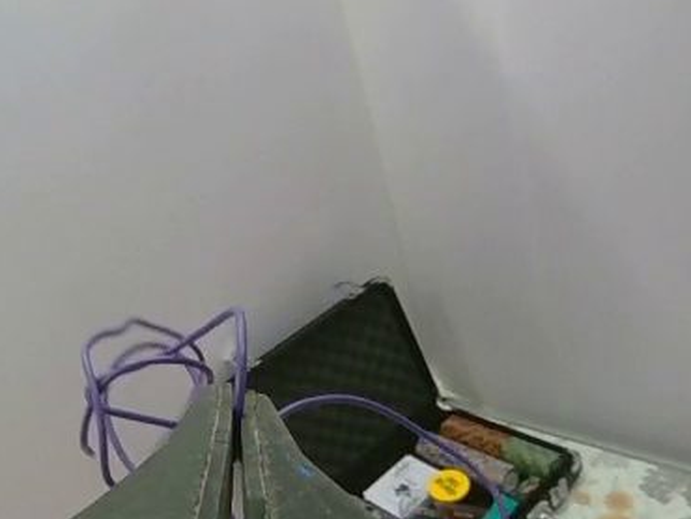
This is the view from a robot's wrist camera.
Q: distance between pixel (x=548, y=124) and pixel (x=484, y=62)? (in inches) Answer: 4.0 in
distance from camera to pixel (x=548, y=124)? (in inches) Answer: 33.7 in
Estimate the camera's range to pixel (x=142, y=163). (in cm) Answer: 77.4 cm
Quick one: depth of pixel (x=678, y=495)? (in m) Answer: 0.857 m
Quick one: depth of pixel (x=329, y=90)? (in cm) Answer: 96.8 cm
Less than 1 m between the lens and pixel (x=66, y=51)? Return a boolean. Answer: True
